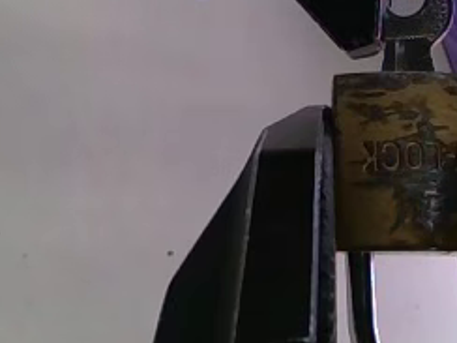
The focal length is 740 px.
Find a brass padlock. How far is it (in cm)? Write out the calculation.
Pixel: (418, 152)
Edges: (422, 74), (422, 250)
Apparent size = 250 - 74 = 176 px
Real size: about 2.3 cm
Distance = focal length * real size / apparent size = 740 * 2.3 / 176 = 9.7 cm
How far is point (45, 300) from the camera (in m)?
0.172
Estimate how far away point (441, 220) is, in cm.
9.3
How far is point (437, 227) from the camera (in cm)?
9.3
